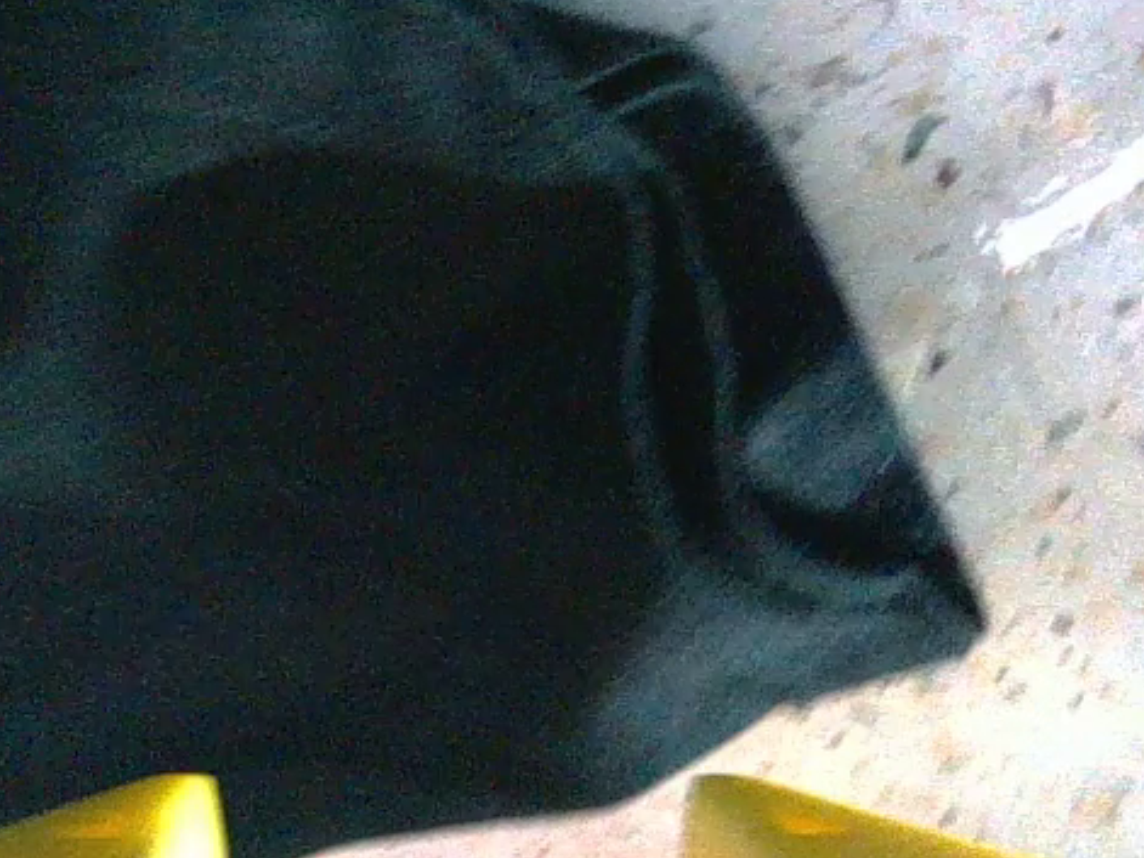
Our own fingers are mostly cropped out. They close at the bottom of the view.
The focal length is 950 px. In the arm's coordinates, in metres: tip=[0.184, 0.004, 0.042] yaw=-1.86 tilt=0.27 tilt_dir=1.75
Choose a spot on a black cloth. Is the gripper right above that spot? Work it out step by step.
Black cloth: at (251, 351)
Spot straight below the gripper: (508, 608)
Gap right in the image ≈ -0.032 m
Gap up in the image ≈ 0.032 m
Image right, in the arm's axes = (cos(yaw), sin(yaw)) = (cos(-1.86), sin(-1.86)) = (-0.285, -0.958)
Image up, in the arm's axes = (-sin(yaw), cos(yaw)) = (0.958, -0.285)
Move = gap right × image right + gap up × image up = -0.032 × (-0.285, -0.958) + 0.032 × (0.958, -0.285) = (0.040, 0.022) m
Goal = tip + move = (0.184, 0.004) + (0.040, 0.022) = (0.224, 0.026) m
Length of the move = √(0.040² + 0.022²) = 0.046 m
Lined up (within 0.02 m)? 0.046 ≥ 0.02, so no
